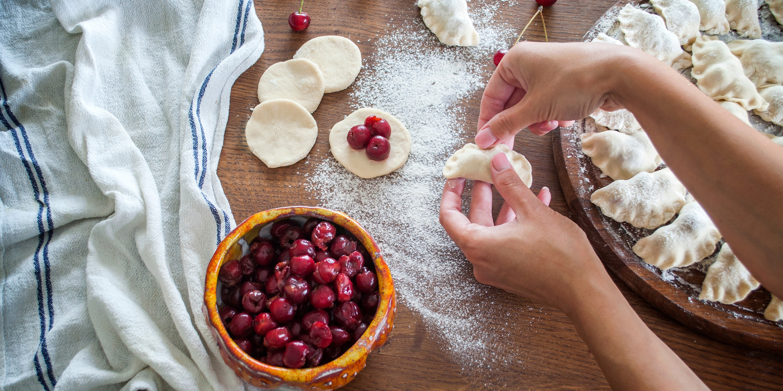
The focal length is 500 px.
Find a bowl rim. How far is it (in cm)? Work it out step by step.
Position in the image: (343, 357)
Endpoints: (205, 277), (395, 310)
Size in the image = sqrt((395 - 205)**2 + (310 - 277)**2) = 193 px
Actual size ~ 13.9 cm
Distance from the camera = focal length * actual size / size in the image = 500 * 13.9 / 193 = 36.0 cm
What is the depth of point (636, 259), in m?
0.451
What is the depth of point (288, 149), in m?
0.485
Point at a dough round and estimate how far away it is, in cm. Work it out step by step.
Position in the image: (359, 155)
Endpoints: (329, 141), (409, 149)
Size in the image = sqrt((409 - 329)**2 + (149 - 141)**2) = 80 px
Actual size ~ 8.0 cm
Distance from the camera = focal length * actual size / size in the image = 500 * 8.0 / 80 = 50.0 cm
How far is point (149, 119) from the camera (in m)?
0.483
